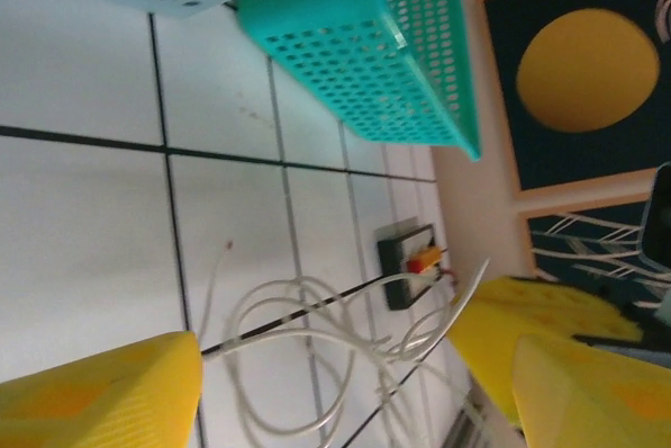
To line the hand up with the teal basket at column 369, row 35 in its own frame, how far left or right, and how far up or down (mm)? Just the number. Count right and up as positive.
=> (9, 40)
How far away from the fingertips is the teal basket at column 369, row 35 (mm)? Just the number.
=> 204
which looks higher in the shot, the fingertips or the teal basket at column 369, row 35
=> the teal basket at column 369, row 35
